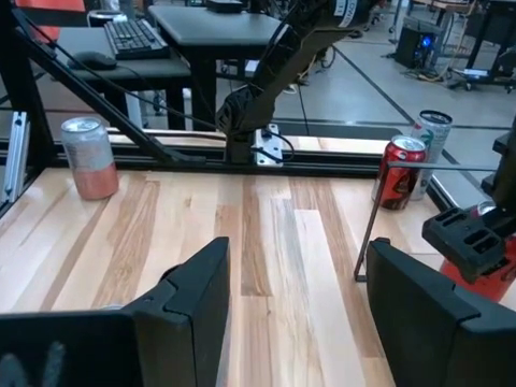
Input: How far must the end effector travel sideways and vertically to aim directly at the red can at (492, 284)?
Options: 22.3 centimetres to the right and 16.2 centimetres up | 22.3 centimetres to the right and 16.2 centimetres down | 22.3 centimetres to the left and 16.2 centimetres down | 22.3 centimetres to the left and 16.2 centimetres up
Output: 22.3 centimetres to the right and 16.2 centimetres down
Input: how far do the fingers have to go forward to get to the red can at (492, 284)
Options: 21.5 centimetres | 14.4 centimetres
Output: 21.5 centimetres
